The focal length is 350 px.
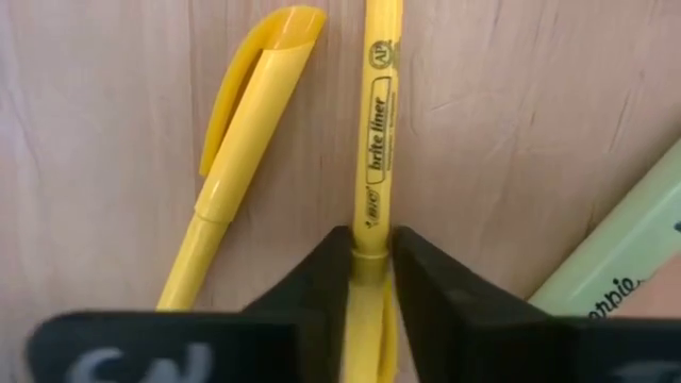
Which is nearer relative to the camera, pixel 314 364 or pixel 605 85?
pixel 314 364

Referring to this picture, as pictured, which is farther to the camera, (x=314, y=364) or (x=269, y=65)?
(x=269, y=65)

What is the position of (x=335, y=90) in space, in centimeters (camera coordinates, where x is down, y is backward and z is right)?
(-2.8, -9.7, -0.2)

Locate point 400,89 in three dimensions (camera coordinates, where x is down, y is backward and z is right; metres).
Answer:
(-0.028, -0.097, 0.016)

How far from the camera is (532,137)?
0.10 metres

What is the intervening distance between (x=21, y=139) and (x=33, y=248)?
0.114 feet

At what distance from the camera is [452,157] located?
10.2cm

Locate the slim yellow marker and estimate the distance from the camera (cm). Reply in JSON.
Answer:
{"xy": [375, 138], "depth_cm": 8.8}

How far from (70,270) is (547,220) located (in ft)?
0.50

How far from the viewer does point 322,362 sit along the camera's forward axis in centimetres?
5.5

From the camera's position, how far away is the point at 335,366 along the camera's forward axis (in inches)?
2.87

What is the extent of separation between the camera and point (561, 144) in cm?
10.1

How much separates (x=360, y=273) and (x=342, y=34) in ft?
0.22

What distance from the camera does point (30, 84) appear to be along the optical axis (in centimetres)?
9.7

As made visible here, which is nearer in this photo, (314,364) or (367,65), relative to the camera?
(314,364)

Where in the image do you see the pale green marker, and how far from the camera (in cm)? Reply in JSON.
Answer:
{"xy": [624, 261], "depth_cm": 9.5}

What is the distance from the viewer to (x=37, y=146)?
10.1 cm

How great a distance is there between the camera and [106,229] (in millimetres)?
108

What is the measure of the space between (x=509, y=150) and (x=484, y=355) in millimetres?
67

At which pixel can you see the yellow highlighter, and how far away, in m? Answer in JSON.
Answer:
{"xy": [375, 160], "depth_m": 0.090}
